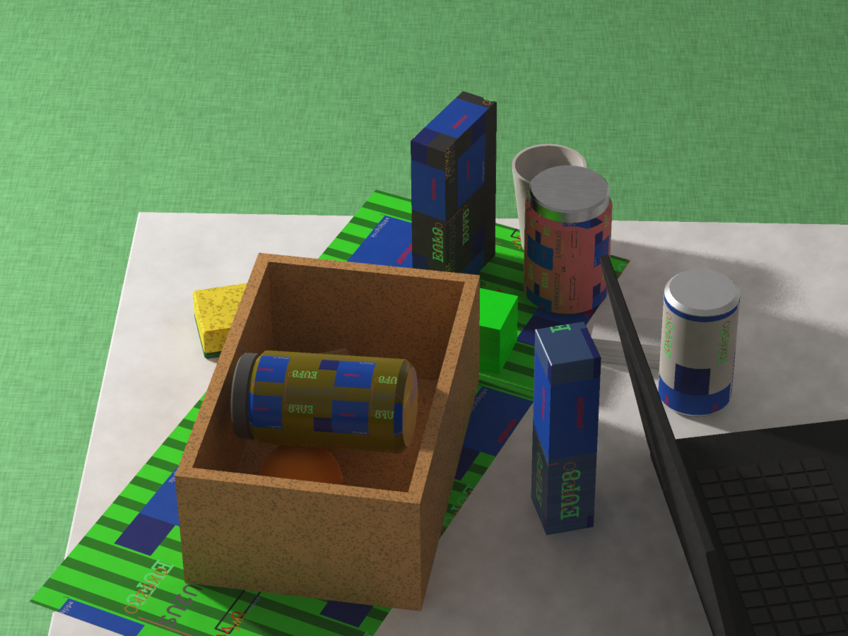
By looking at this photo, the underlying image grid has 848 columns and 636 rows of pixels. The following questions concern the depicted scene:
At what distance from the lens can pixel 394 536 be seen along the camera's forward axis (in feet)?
6.761

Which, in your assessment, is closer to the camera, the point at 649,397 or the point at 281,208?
the point at 649,397

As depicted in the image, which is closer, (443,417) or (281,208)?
(443,417)

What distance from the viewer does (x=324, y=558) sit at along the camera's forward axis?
2091 millimetres

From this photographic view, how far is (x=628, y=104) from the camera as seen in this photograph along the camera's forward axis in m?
3.831

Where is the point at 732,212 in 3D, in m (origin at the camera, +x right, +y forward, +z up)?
(0.434, 3.617, 0.149)

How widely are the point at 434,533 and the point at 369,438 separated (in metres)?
0.104

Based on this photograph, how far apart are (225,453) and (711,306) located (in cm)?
43.8

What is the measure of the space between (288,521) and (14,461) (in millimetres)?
1216

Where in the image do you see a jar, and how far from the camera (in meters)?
(567,239), 2.349 meters

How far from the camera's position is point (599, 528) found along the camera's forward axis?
218.5 cm

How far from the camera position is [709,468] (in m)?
2.225

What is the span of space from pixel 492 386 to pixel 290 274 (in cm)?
21.3

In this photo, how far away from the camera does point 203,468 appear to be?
6.921 feet

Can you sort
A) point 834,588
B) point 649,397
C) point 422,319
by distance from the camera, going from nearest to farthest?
point 649,397 → point 834,588 → point 422,319

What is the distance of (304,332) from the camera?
2326 mm

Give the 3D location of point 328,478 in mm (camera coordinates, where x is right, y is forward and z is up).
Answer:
(-79, 2141, -133)

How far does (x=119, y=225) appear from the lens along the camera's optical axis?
11.824 feet
